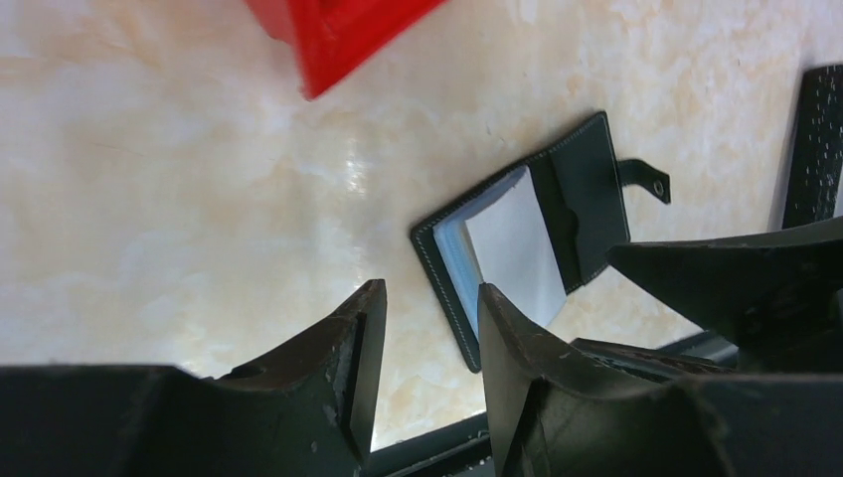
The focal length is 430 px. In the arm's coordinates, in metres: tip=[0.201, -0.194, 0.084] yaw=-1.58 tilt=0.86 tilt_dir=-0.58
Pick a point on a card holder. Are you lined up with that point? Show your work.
Card holder: at (581, 176)
Spot straight below the gripper: (349, 256)
Offset right in the image ≈ 0.150 m
Offset up in the image ≈ 0.037 m
Image right, in the arm's axes = (cos(yaw), sin(yaw)) = (cos(-1.58), sin(-1.58)) = (-0.009, -1.000)
Image up, in the arm's axes = (-sin(yaw), cos(yaw)) = (1.000, -0.009)
Move = offset right × image right + offset up × image up = 0.150 × (-0.009, -1.000) + 0.037 × (1.000, -0.009) = (0.036, -0.150) m
New position = tip + move = (0.201, -0.194) + (0.036, -0.150) = (0.237, -0.344) m
Length of the move = √(0.036² + (-0.150)²) = 0.154 m
Lined up (within 0.02 m)? 0.154 ≥ 0.02, so no
